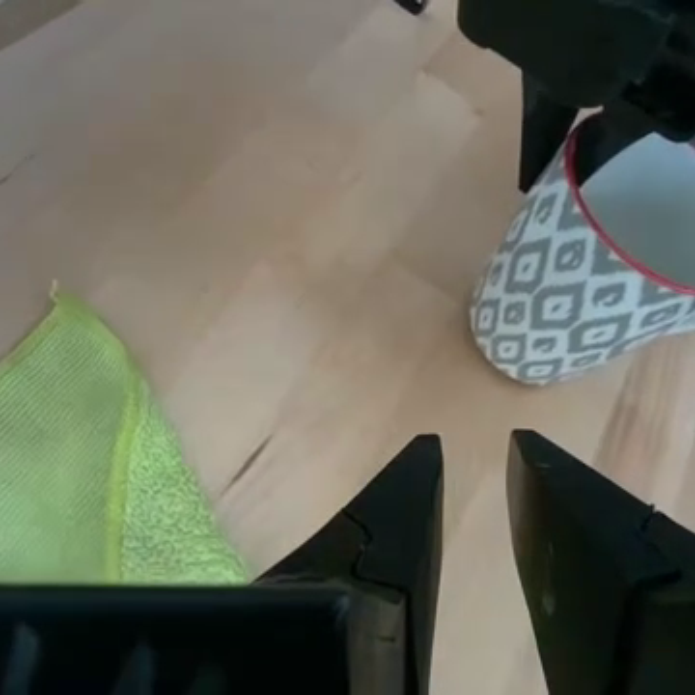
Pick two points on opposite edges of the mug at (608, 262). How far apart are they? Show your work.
True span ≈ 8.4 cm
Edges: (566, 142), (638, 345)
Apparent span = √((638 − 566)² + (345 − 142)²) = 215 px
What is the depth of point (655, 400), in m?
0.33
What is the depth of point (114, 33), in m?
0.33
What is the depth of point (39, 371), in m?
0.25
